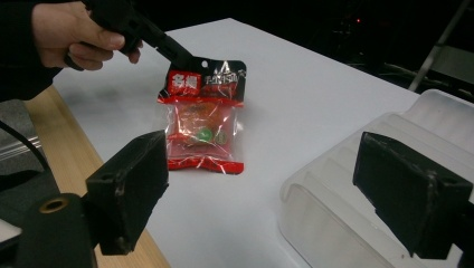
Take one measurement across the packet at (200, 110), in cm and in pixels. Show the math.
True size ≈ 14.1 cm
Opposite edges: (199, 168), (202, 59)
Size in the image = √((202 - 199)² + (168 - 59)²) = 109 px
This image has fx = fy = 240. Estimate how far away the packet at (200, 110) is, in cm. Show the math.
Depth = focal length · true size / size in the image = 240 · 14.1 / 109 = 31.0 cm
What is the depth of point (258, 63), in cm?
51.1
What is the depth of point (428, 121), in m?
0.283
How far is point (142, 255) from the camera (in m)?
0.228
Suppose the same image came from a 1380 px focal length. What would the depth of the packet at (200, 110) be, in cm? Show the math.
Depth = focal length · true size / size in the image = 1380 · 14.1 / 109 = 178.5 cm
